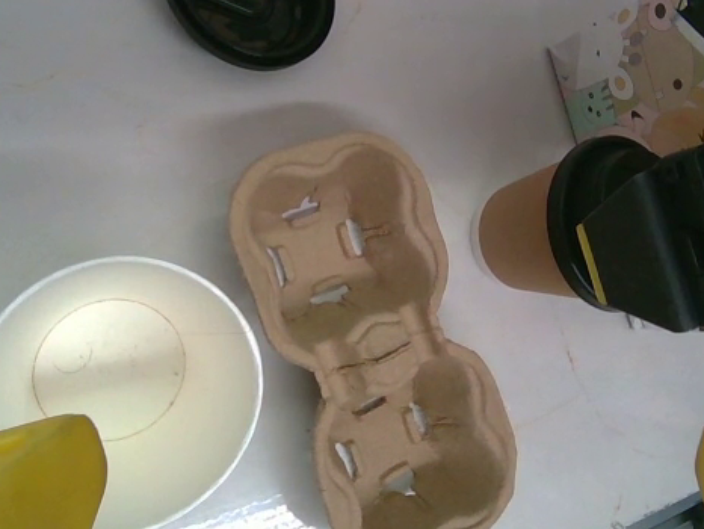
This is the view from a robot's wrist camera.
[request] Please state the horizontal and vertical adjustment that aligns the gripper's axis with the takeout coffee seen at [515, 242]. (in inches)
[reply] 2.5 in to the right / 3.0 in down
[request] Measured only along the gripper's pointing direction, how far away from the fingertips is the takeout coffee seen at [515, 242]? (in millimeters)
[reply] 214 mm
